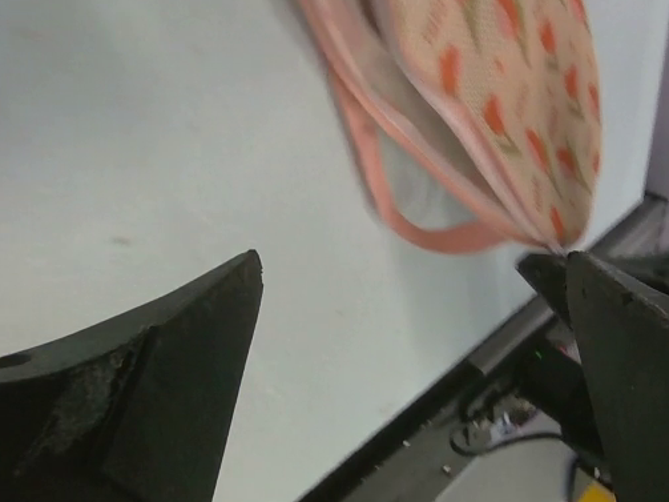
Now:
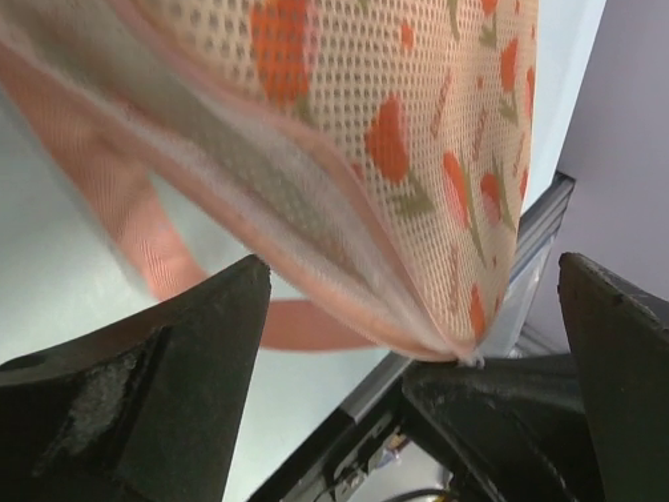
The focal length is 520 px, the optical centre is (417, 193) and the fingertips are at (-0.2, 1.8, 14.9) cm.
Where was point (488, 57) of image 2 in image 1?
[554, 78]
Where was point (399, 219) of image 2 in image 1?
[505, 153]
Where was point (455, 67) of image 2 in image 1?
[532, 86]
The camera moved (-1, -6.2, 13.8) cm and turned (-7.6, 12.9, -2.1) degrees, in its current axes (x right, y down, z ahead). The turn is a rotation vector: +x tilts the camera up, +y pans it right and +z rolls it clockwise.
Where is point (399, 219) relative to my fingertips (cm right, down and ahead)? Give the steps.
In image 1: (505, 153)
Lens distortion: small
Corrected for the turn = (505, 153) rotated by (7.6, -12.9, 2.1) degrees = (390, 84)
Parallax in y = 84 - 219 = -135 px
Pixels from centre = 84 - 193 = -109 px
Depth = (focal length * move down - pixels from centre * move ahead) / parallax = (520 * (-6.2) - (-109) * 13.8) / (-135) = (-3224 - (-1504.2)) / (-135) = -1719.8 / (-135) = 12.7 cm
Right of the camera = (x - centre x) * depth / focal length = (399 - 417) * 12.7 / 520 = -0.4 cm
Down from the camera = (y - centre y) * depth / focal length = (219 - 193) * 12.7 / 520 = 0.6 cm
From the fingertips = (right, down, depth) - fingertips = (-0.4, 0.6, 12.7) - (-0.2, 1.8, 14.9) = (-0.2, -1.2, -2.2) cm
If I closed now, would that point be between the fingertips? no
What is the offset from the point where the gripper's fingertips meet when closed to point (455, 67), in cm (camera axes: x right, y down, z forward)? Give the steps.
In image 1: (532, 86)
Lens distortion: small
Corrected for the turn = (532, 86) rotated by (7.6, -12.9, 2.1) degrees = (420, 17)
Parallax in y = 17 - 67 = -50 px
Pixels from centre = 17 - 193 = -176 px
Depth = (focal length * move down - pixels from centre * move ahead) / parallax = (520 * (-6.2) - (-176) * 13.8) / (-50) = (-3224 - (-2428.8)) / (-50) = -795.2 / (-50) = 15.9 cm
Right of the camera = (x - centre x) * depth / focal length = (455 - 417) * 15.9 / 520 = 1.2 cm
Down from the camera = (y - centre y) * depth / focal length = (67 - 193) * 15.9 / 520 = -3.9 cm
From the fingertips = (right, down, depth) - fingertips = (1.2, -3.9, 15.9) - (-0.2, 1.8, 14.9) = (1.4, -5.7, 1.0) cm
If I closed now, would that point be between the fingertips? no
